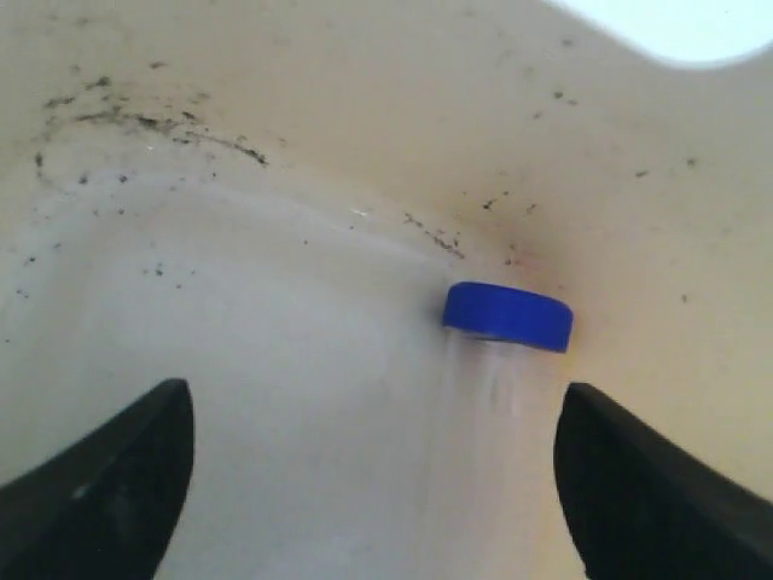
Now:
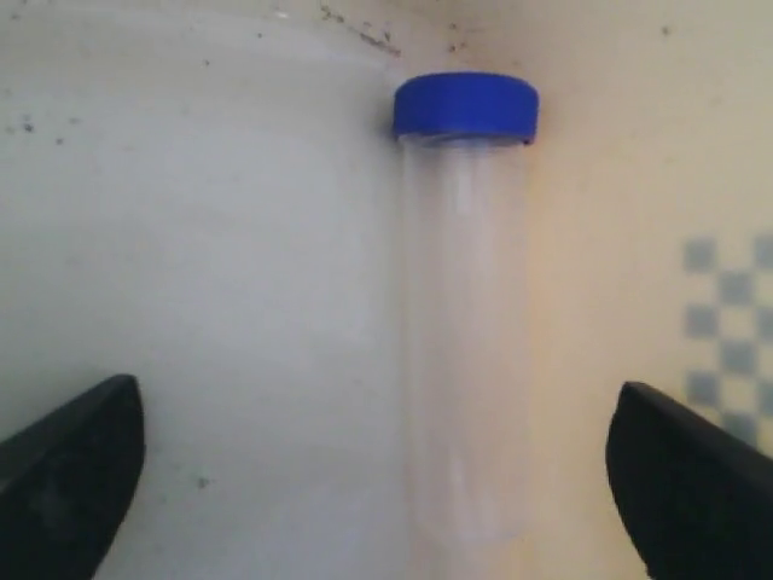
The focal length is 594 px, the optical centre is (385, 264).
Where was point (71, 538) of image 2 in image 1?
on the gripper
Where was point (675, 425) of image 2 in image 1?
on the gripper
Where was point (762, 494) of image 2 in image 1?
on the gripper
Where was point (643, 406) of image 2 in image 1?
on the gripper
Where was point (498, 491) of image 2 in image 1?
out of view
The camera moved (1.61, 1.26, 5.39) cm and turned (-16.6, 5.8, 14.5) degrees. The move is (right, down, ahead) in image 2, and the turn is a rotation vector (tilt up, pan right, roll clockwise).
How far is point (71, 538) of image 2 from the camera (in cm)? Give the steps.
Match in image 1: it moves with the camera, so can't triangulate
Depth by eye ≈ 9.6 cm
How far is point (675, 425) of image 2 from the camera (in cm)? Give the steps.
Match in image 1: it moves with the camera, so can't triangulate
Depth by eye ≈ 10.0 cm
